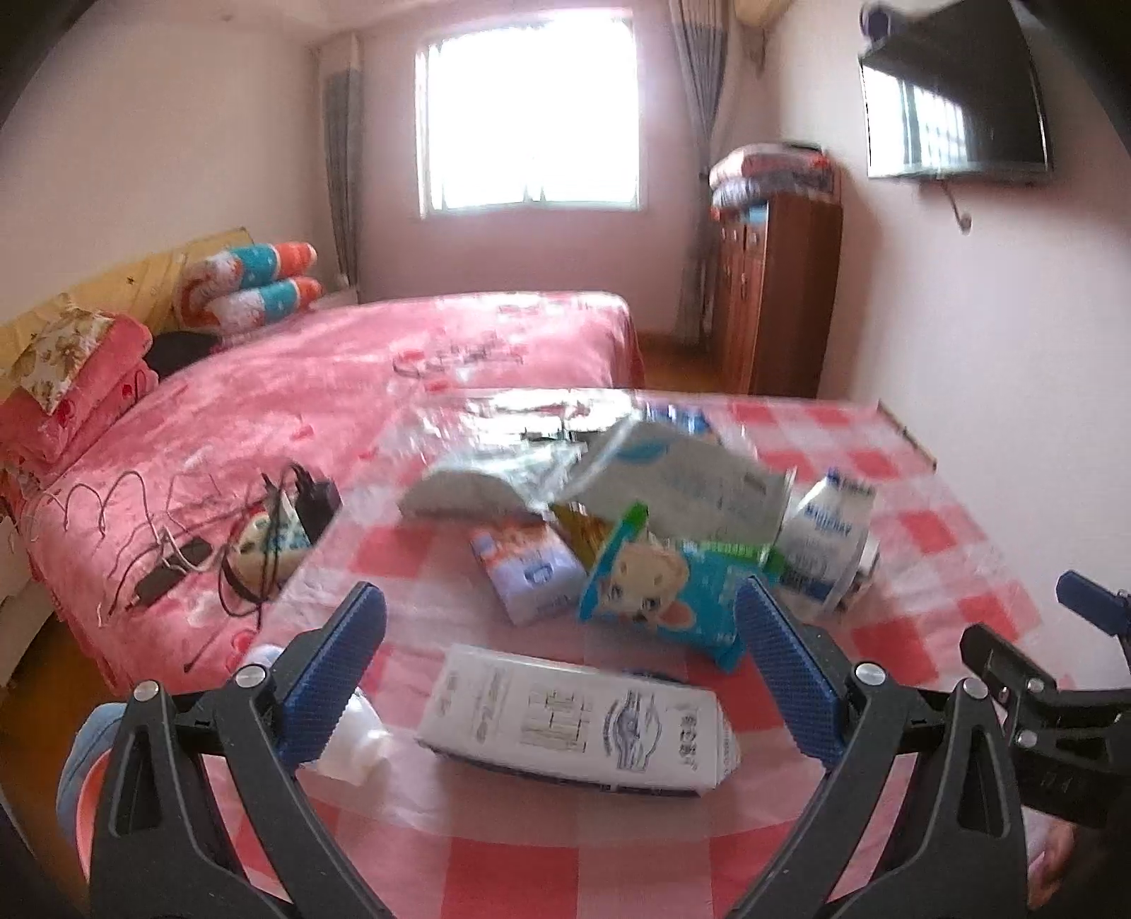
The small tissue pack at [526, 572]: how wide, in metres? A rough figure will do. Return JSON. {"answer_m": 0.05}
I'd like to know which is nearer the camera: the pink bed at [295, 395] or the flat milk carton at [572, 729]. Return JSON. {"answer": "flat milk carton"}
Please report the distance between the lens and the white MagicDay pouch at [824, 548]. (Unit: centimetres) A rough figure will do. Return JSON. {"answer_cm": 22}
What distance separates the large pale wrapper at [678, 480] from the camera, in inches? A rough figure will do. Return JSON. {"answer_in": 11}
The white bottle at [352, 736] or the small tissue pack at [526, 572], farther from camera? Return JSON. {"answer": "small tissue pack"}
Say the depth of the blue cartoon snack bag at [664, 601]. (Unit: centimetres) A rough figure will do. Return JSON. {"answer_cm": 22}
